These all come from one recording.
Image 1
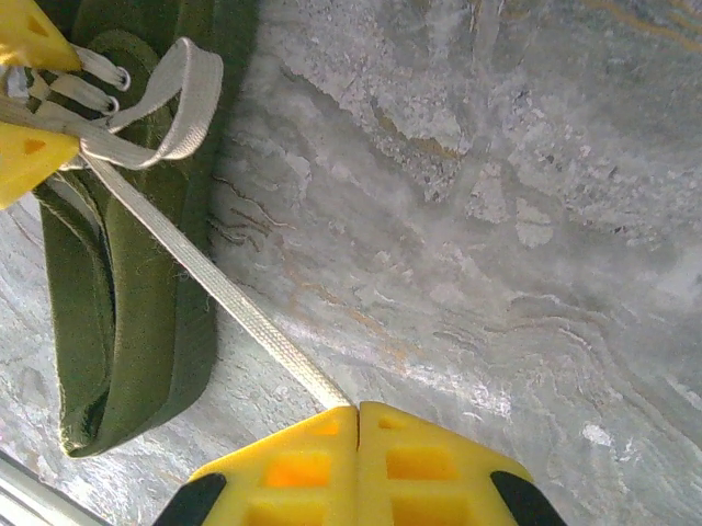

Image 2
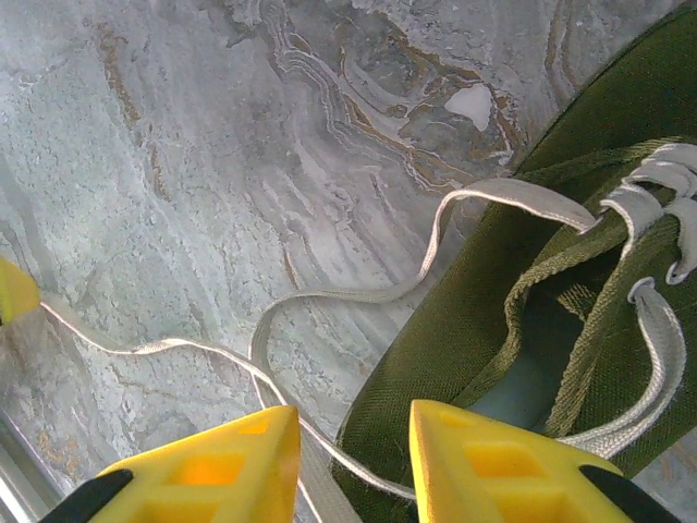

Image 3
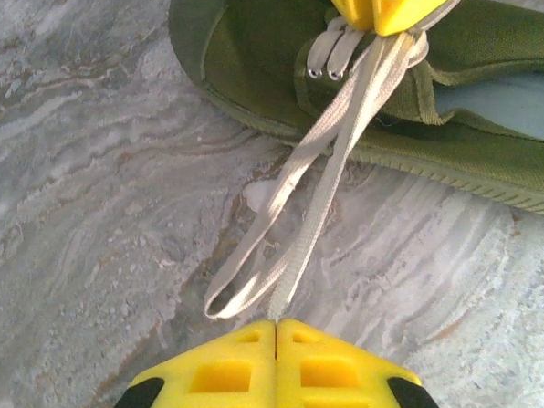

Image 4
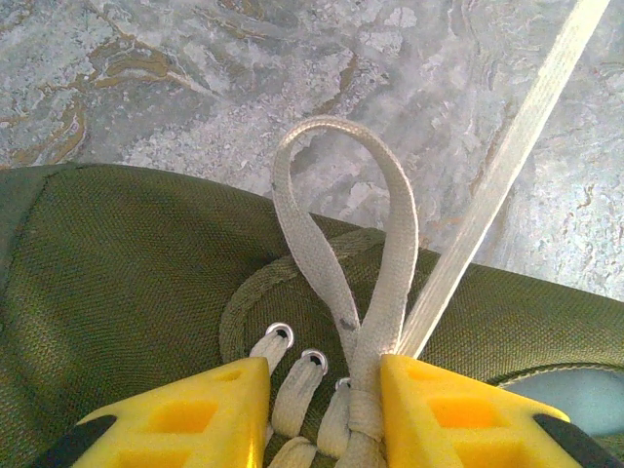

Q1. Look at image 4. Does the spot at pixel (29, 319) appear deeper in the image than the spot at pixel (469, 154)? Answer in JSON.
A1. {"answer": false}

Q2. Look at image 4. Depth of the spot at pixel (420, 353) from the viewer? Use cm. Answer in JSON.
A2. {"answer_cm": 9.8}

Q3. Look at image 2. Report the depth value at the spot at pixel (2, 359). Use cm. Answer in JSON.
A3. {"answer_cm": 25.7}

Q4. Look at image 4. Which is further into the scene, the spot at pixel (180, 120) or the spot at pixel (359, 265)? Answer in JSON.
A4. {"answer": "spot at pixel (180, 120)"}

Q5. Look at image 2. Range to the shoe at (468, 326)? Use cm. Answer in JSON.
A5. {"answer_cm": 14.1}

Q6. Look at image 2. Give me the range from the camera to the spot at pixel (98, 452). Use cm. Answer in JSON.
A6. {"answer_cm": 23.1}

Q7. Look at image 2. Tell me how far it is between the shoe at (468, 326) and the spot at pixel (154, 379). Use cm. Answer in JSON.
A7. {"answer_cm": 17.1}

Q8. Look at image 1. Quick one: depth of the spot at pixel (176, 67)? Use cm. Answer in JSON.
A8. {"answer_cm": 13.3}

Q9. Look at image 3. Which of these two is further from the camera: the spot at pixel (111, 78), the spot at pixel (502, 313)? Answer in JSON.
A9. {"answer": "spot at pixel (111, 78)"}

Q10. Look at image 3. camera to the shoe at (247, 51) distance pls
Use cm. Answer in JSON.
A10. {"answer_cm": 18.6}

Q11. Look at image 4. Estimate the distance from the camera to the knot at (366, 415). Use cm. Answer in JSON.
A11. {"answer_cm": 8.4}

